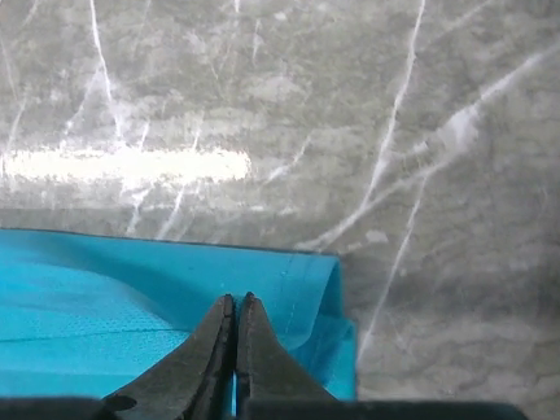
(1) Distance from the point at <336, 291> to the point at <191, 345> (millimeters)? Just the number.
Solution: 121
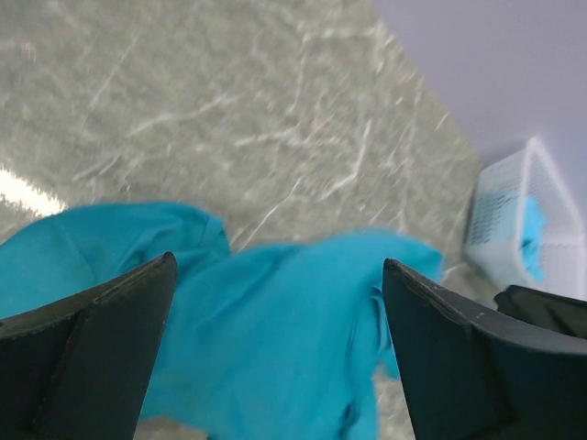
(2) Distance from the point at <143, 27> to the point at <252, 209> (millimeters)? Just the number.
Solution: 191
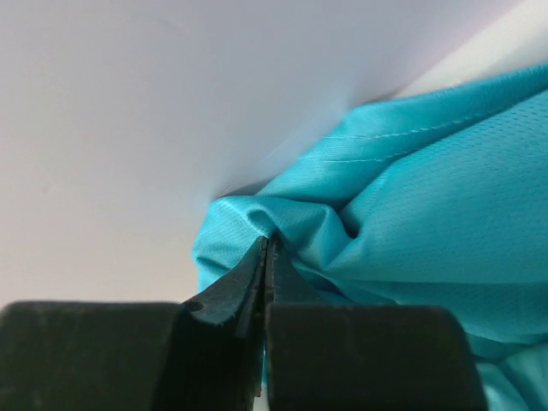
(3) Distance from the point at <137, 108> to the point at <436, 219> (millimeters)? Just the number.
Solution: 105
